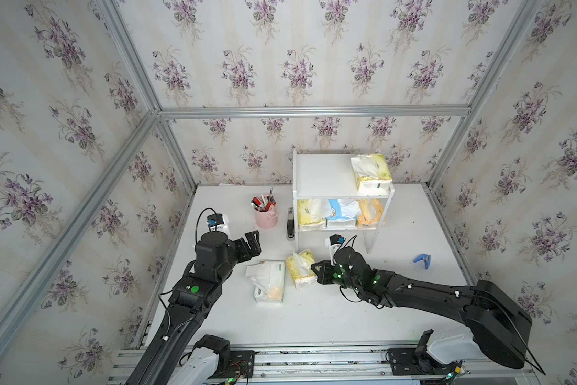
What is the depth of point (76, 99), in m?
0.638
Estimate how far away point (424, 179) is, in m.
1.268
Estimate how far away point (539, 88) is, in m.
0.725
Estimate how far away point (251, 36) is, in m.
0.793
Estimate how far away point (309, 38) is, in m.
0.808
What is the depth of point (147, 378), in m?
0.407
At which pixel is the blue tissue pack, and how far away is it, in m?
(337, 220), 0.837 m
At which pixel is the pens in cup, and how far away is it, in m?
(262, 204), 1.023 m
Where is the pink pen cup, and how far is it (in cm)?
(265, 220), 100.9 cm
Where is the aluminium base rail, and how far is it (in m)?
(291, 372), 0.734 m
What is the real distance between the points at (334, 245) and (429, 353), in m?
0.358
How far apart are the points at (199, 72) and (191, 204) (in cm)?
57.6
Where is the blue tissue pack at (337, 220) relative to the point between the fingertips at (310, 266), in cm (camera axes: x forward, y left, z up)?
1.1, -8.8, 15.2
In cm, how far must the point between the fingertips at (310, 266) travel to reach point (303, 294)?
12.6
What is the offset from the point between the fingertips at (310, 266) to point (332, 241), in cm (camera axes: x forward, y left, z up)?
-6.4, -6.5, 9.0
